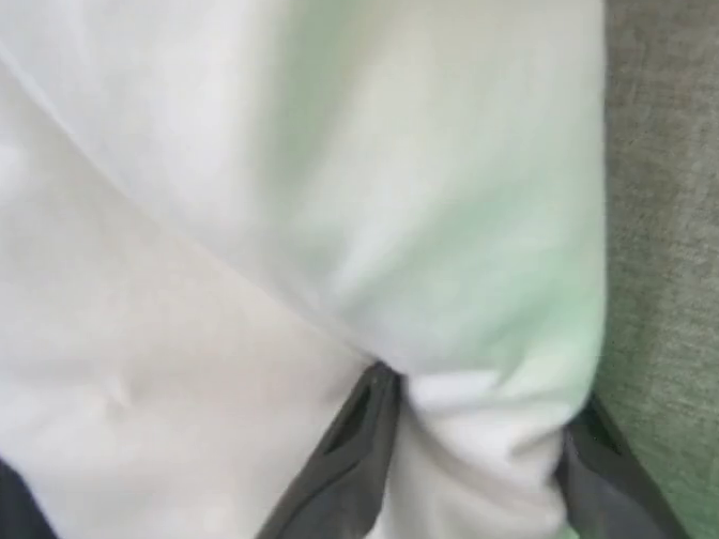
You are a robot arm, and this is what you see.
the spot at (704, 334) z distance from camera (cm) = 7.3
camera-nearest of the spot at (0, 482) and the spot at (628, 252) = spot at (628, 252)
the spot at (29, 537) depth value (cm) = 13.3
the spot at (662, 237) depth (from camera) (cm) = 7.5
